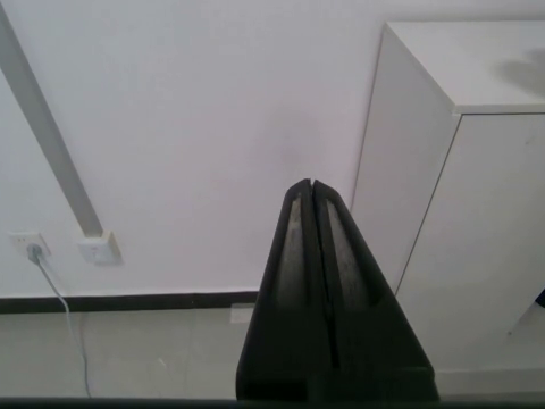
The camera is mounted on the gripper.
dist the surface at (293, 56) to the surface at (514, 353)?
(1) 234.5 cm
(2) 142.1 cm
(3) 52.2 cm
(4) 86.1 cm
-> (4) 86.1 cm
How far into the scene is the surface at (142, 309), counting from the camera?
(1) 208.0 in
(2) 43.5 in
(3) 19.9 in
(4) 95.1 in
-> (2) 43.5 in
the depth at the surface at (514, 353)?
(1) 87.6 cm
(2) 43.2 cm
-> (1) 87.6 cm
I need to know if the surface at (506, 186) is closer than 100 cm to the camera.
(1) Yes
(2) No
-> (1) Yes
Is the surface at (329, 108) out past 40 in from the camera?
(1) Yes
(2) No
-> (2) No
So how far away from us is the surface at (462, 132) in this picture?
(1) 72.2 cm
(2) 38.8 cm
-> (2) 38.8 cm
